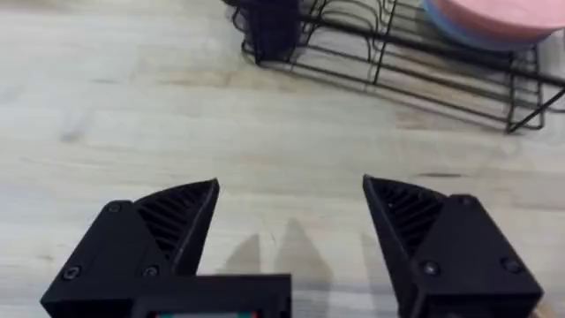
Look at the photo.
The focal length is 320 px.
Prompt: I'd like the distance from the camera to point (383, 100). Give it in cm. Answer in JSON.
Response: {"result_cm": 39.4}

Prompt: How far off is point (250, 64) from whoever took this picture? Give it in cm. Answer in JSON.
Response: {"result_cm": 41.7}

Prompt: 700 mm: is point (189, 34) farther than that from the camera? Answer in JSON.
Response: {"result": false}

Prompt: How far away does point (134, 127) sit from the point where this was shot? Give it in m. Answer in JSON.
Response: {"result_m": 0.361}

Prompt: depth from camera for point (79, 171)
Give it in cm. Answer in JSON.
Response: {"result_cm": 33.0}

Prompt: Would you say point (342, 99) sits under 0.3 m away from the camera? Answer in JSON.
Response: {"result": false}

